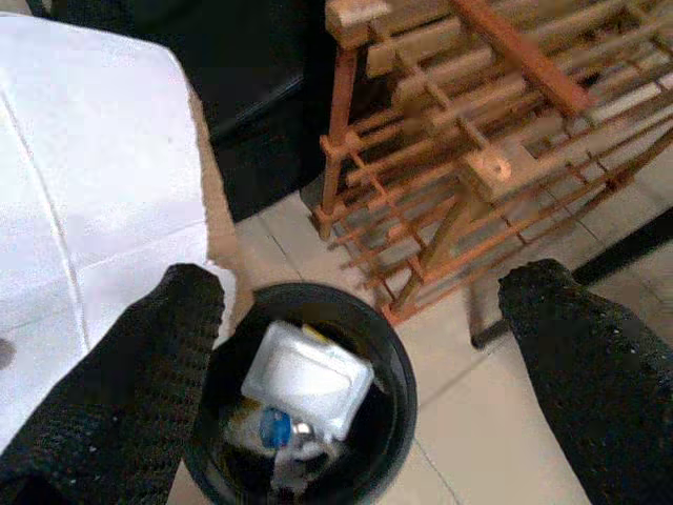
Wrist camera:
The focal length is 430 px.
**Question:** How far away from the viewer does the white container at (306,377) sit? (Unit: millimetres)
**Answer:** Depth: 542 mm.

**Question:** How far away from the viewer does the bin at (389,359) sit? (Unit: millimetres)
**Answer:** Depth: 526 mm.

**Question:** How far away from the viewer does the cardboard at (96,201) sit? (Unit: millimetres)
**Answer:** Depth: 176 mm.

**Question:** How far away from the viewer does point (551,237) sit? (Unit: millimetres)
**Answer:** Depth: 784 mm.

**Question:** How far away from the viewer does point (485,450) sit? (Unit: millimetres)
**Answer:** Depth: 638 mm.

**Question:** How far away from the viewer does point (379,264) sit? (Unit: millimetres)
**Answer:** Depth: 746 mm.

